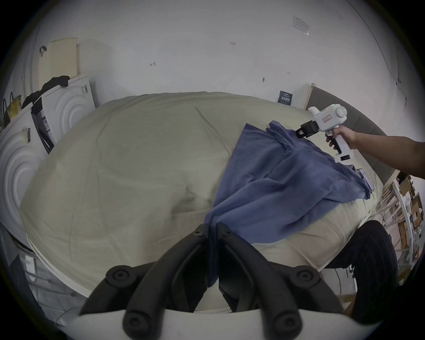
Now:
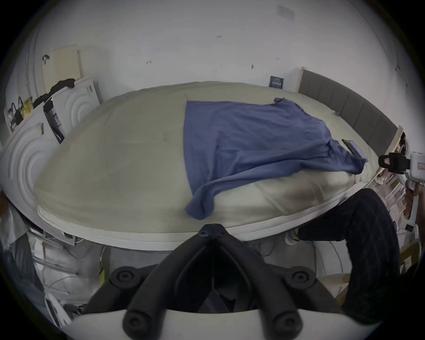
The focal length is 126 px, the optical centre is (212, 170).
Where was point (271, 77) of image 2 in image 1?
[281, 92]
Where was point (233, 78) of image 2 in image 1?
[242, 90]
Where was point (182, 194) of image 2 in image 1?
hidden
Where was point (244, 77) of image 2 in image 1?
[254, 91]
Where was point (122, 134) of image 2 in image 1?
[121, 166]
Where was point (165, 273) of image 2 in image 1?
on the gripper
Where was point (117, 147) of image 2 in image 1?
[116, 189]
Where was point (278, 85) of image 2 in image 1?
[286, 101]
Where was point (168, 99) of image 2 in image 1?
[176, 113]
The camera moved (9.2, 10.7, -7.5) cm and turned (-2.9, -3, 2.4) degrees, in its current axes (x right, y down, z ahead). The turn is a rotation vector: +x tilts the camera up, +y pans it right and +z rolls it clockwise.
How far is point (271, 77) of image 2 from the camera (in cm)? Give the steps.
In image 1: (281, 92)
Lens distortion: too large to triangulate
Depth by eye ≈ 99.6 cm
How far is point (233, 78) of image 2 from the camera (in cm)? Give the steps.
In image 1: (242, 90)
Lens distortion: too large to triangulate
Depth by eye ≈ 100.3 cm
